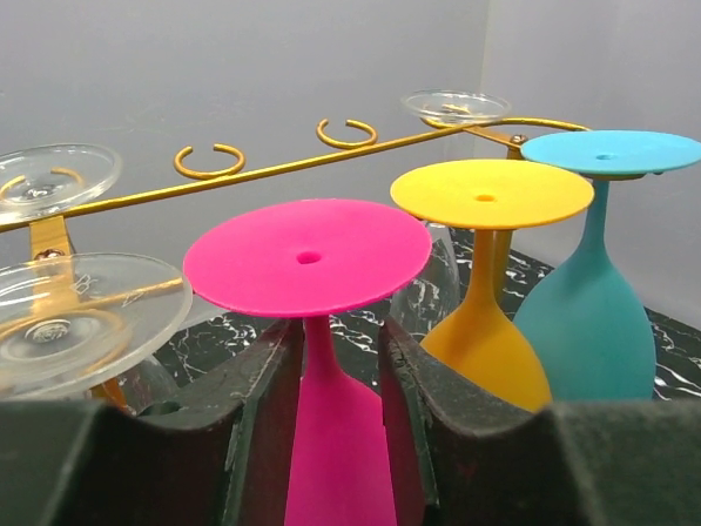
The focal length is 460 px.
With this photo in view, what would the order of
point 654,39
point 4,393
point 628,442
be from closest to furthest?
1. point 628,442
2. point 4,393
3. point 654,39

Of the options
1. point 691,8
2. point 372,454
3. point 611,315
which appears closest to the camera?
point 372,454

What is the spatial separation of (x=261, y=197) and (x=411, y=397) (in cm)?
63.8

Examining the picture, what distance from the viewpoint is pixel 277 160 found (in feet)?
2.253

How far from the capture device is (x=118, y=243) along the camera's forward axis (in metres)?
0.596

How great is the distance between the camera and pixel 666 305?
2.234 feet

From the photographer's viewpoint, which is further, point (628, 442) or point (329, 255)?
point (329, 255)

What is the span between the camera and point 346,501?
0.160 meters

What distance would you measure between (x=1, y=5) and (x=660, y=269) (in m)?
0.872

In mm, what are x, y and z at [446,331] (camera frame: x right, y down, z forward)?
(43, 31, 206)

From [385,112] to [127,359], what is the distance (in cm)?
72.7

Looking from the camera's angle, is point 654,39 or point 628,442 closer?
point 628,442

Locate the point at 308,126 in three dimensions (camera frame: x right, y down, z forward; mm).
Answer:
(-64, -206, 694)

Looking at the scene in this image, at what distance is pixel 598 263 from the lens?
0.229m

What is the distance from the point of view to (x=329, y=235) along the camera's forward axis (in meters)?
0.148

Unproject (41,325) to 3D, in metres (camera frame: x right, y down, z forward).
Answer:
(-0.075, 0.015, 0.109)

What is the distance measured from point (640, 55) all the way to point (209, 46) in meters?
0.562

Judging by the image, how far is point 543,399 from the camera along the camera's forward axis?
8.24 inches

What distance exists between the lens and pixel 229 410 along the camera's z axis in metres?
0.073

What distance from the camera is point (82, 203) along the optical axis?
0.610 feet

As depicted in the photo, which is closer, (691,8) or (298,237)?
(298,237)

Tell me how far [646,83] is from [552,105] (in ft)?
0.473

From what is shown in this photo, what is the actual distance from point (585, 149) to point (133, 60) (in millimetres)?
515
